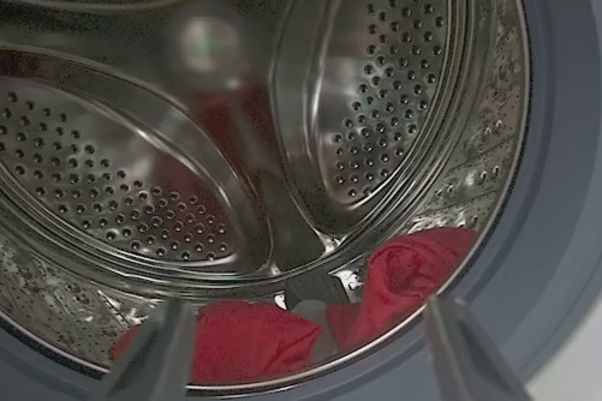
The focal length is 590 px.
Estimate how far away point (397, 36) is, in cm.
61.7
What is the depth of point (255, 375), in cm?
42.4
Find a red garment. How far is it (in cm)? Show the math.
Location: (413, 263)
Edges: (335, 338), (451, 228)
Size in the image = √((451 − 335)² + (338 − 228)²) = 160 px
Actual size ≈ 12.1 cm
Distance from the camera = focal length × actual size / size in the image = 590 × 12.1 / 160 = 44.6 cm
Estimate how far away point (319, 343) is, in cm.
45.7
